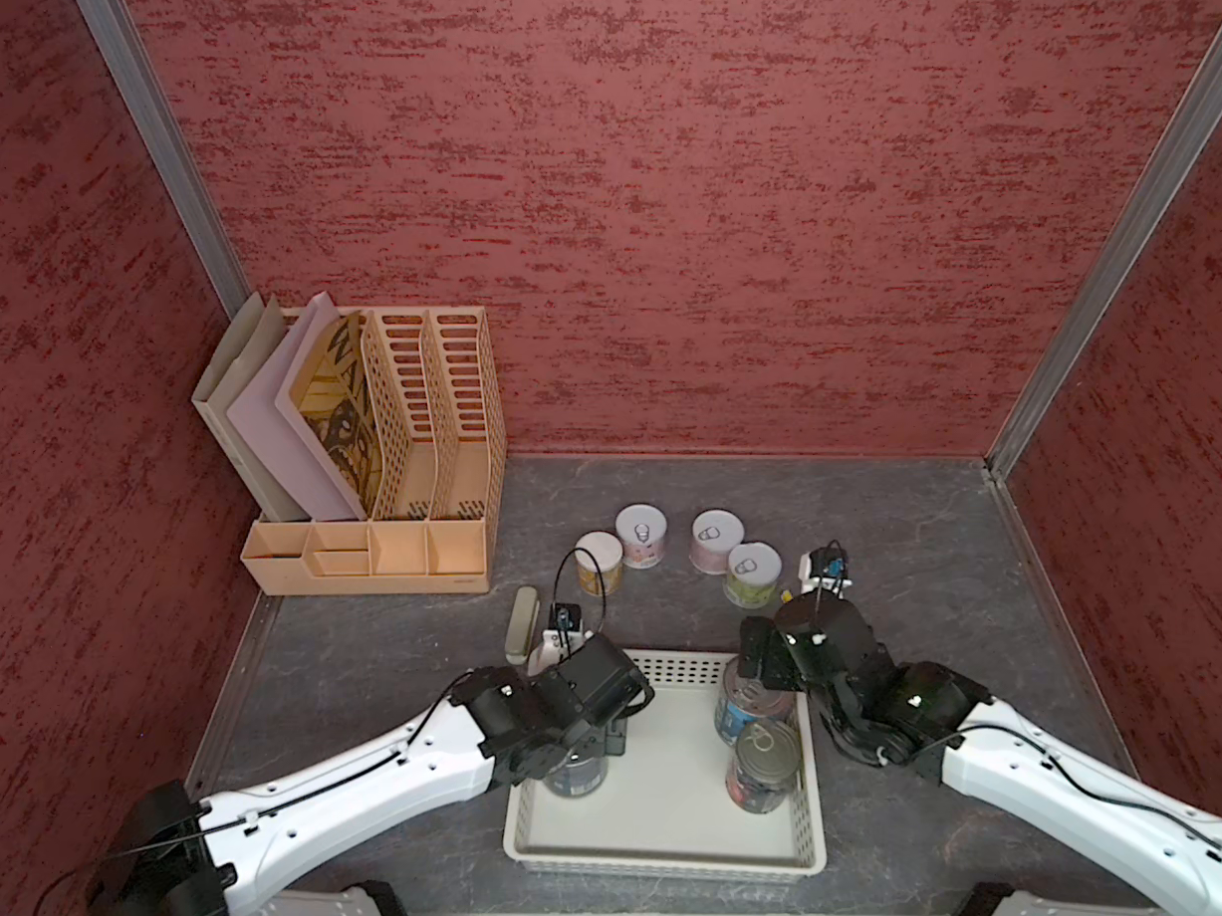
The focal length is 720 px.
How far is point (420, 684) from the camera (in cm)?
96.7
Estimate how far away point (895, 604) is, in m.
1.062
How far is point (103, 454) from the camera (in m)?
0.774
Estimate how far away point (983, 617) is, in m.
1.041
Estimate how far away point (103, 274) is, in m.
0.772
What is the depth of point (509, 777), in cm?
55.2
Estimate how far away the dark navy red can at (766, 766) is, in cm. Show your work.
Edges: (755, 812), (777, 721)
Real span: about 11.1 cm
Span in pixels = sqrt((777 - 755)^2 + (812 - 721)^2) = 94 px
Depth = focal length * real span / span in pixels = 720 * 11.1 / 94 = 85.0 cm
